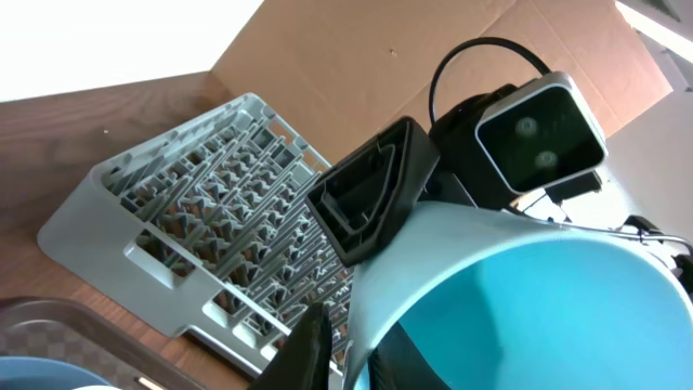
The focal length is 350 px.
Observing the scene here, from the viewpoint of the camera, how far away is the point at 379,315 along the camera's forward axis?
0.226 ft

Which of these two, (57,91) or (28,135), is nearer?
(28,135)

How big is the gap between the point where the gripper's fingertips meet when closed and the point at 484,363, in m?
0.056

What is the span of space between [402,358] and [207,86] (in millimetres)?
896

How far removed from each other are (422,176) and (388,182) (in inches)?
0.56

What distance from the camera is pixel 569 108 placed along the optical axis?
0.142 meters

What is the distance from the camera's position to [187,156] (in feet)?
1.911

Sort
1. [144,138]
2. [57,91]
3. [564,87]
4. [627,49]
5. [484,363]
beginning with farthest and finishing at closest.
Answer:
[627,49] > [144,138] > [57,91] > [564,87] > [484,363]

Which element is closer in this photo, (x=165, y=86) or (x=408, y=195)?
(x=408, y=195)

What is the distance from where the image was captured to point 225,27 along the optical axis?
0.773m

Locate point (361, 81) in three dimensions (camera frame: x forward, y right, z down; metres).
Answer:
(0.866, 0.029, -0.280)

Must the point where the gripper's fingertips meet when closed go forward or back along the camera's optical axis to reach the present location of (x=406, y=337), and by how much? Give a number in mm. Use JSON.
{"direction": "back", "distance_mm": 23}

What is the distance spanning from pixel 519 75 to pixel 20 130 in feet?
3.004

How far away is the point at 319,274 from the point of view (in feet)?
1.983

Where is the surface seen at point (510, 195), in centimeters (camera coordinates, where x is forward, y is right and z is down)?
(16.9, 7.8, 0.0)

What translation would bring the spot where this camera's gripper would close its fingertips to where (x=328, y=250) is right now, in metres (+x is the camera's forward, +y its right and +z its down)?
(0.541, -0.036, 0.066)

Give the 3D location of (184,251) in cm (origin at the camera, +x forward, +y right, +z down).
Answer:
(34.1, -16.0, 5.5)

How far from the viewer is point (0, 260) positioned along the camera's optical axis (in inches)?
12.37

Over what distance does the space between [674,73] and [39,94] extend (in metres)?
3.347

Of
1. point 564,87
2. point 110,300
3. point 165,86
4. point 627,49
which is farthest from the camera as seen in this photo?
point 627,49

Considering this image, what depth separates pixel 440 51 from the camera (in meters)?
0.823

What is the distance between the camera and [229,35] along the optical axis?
2.675 feet

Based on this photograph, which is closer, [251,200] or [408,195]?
[408,195]

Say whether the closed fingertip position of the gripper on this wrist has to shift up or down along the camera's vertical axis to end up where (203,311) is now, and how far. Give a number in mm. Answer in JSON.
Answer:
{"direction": "down", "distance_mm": 87}

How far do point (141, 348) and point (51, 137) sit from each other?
0.296m

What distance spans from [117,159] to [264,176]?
1.203 ft

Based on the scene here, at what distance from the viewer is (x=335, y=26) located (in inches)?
32.40
